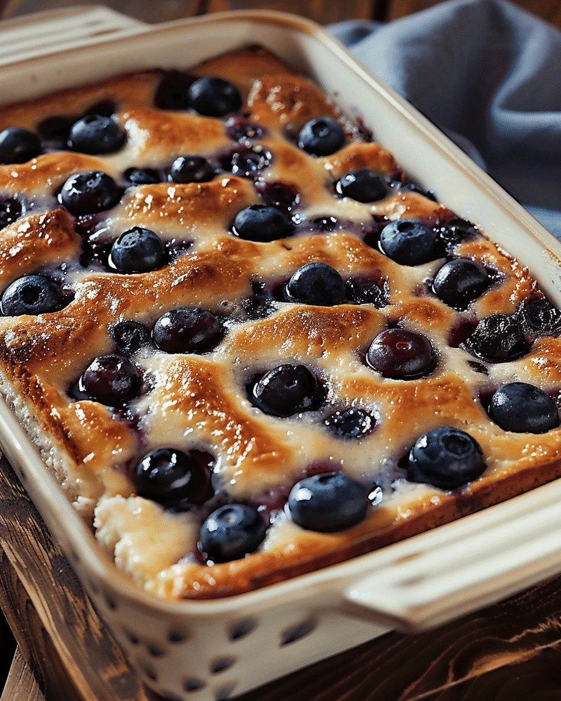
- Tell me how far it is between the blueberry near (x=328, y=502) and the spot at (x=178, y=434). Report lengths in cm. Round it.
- ~4 cm
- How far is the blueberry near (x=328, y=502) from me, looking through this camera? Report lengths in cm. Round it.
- ~29 cm
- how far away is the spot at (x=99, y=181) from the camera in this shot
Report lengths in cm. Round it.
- ~38 cm
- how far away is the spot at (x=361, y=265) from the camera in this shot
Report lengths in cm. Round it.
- ~36 cm
